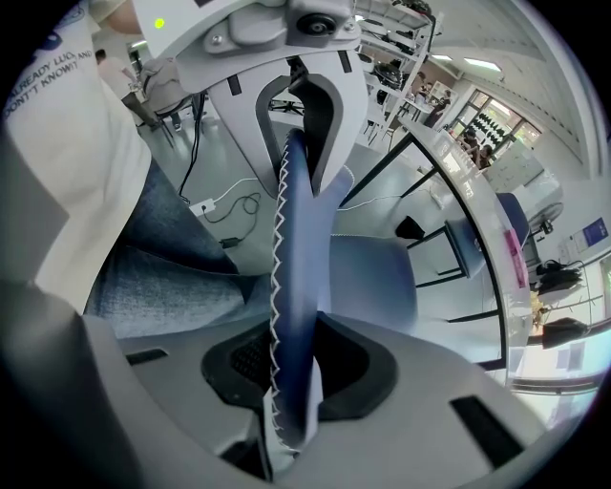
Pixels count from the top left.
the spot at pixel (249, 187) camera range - 1118 mm.
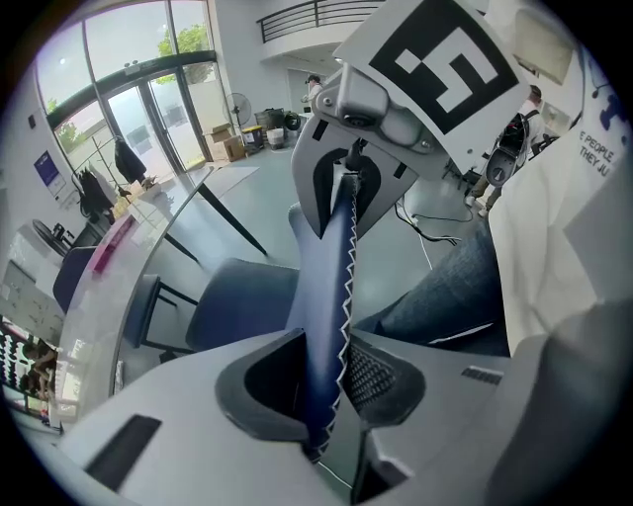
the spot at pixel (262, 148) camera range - 3091 mm.
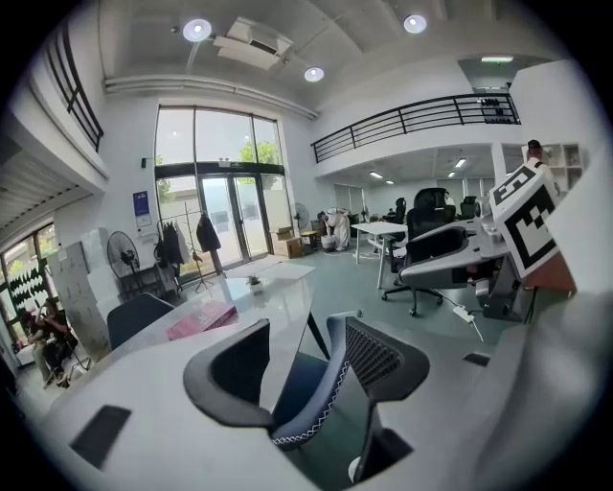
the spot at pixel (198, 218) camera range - 2841 mm.
